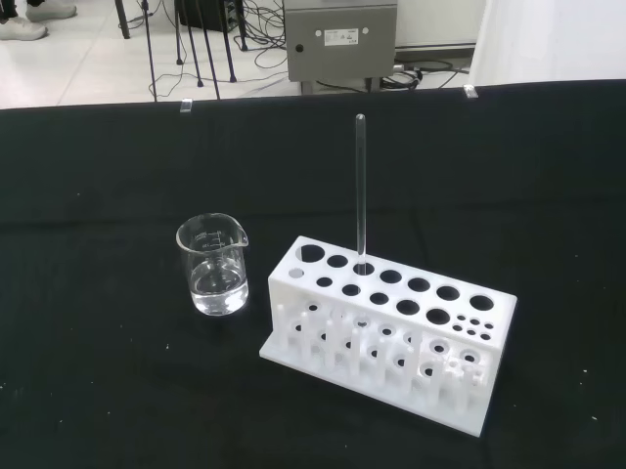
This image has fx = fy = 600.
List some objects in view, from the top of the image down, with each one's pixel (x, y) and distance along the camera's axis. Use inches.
white shoe: [18, 28]; 123.5 in
gray metal box: [327, 39]; 94.4 in
glass stirring rod: [360, 121]; 20.0 in
clear glass beaker: [211, 245]; 26.8 in
white test tube rack: [425, 344]; 21.7 in

